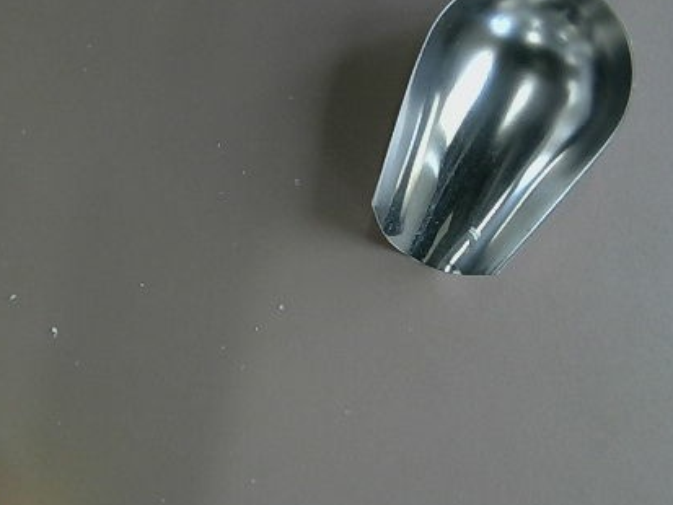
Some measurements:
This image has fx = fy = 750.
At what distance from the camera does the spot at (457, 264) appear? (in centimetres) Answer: ~36.3 cm
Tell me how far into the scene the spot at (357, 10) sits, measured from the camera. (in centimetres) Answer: ~37.5 cm
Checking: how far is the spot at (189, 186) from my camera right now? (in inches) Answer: ~14.9 in
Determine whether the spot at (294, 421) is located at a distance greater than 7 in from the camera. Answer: Yes
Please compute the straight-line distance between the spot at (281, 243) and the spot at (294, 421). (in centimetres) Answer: ~8.9 cm
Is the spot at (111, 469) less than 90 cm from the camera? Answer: Yes
